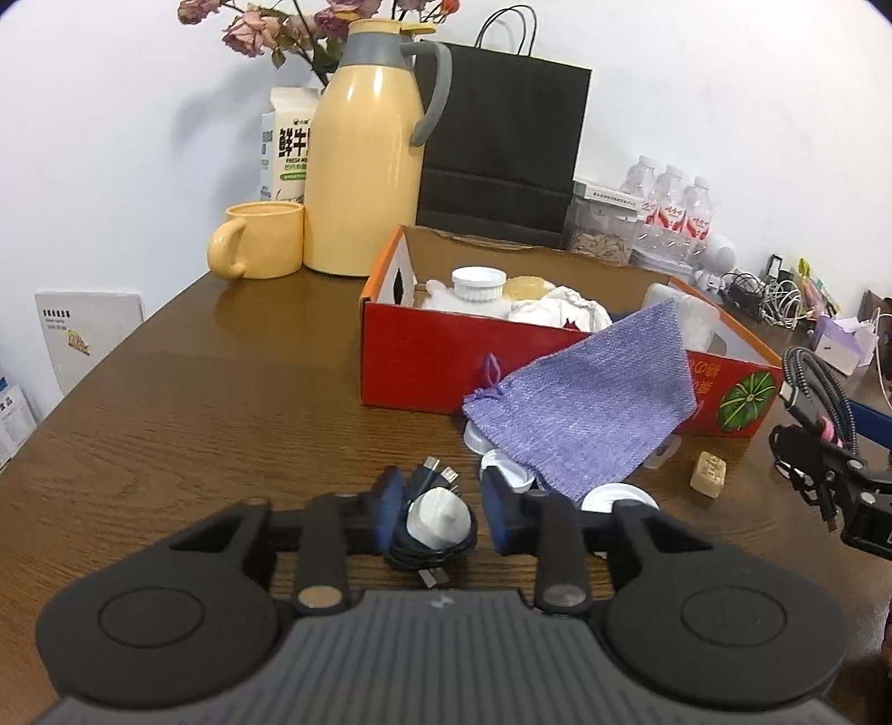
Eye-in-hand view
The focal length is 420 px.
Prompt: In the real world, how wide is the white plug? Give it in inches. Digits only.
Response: 1.0

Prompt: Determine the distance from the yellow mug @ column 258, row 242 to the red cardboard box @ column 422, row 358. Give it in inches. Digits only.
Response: 11.4

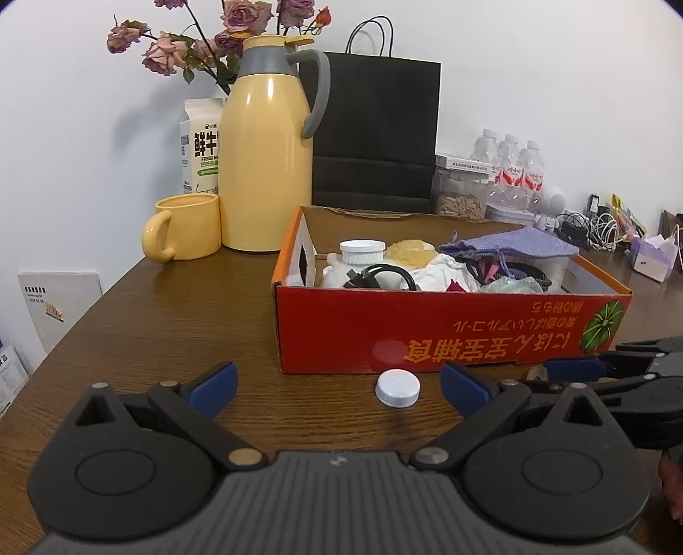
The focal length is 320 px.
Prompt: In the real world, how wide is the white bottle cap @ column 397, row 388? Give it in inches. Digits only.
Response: 1.1

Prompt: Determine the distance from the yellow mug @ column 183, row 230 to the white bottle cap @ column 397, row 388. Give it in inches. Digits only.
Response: 13.2

